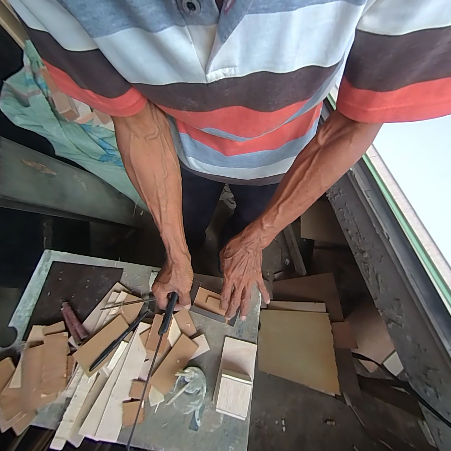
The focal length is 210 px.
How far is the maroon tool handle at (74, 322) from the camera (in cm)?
47.5
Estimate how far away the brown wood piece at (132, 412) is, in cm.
42.6
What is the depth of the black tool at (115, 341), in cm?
45.5
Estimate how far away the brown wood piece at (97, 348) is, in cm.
45.1
